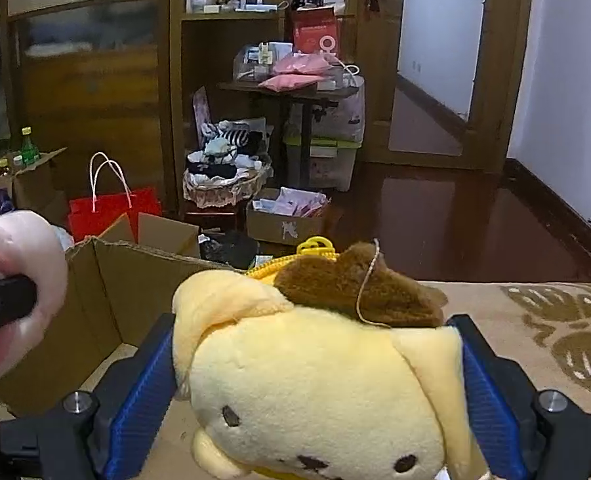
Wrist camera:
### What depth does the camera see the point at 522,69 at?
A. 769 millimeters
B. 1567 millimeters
B. 1567 millimeters

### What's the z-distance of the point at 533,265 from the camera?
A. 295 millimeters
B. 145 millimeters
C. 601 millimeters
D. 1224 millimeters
D. 1224 millimeters

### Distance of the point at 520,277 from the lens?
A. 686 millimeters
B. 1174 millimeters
B. 1174 millimeters

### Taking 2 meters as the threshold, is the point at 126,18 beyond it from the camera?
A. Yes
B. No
B. No

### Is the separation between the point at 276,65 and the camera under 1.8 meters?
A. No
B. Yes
B. Yes

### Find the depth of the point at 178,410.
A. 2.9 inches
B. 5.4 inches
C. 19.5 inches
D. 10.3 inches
D. 10.3 inches

